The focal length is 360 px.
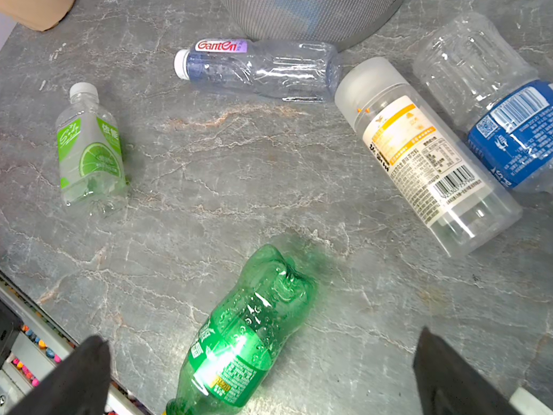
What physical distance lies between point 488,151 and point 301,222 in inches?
6.28

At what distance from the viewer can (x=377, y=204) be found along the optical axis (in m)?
0.322

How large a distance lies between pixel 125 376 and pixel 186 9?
0.414m

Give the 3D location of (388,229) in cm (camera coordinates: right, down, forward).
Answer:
(9.4, 1.5, 31.6)

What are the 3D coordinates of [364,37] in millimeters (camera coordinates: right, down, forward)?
(91, -166, 356)

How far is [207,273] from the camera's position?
14.35 inches

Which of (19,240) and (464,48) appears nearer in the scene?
(464,48)

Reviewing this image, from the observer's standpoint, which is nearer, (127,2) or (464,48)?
(464,48)

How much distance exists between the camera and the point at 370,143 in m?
0.293

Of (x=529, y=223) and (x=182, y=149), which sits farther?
(x=182, y=149)

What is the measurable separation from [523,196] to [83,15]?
0.625 metres

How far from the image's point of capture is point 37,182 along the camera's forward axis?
1.572 ft

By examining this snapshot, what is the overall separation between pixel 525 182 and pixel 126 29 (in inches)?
20.04

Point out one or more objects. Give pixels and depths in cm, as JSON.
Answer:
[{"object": "green bottle", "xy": [244, 337], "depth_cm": 28.0}]

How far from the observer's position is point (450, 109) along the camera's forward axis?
279 millimetres

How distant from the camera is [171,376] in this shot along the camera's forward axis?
0.355m

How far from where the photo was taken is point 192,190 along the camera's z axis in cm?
39.1

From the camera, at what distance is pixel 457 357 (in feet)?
0.289
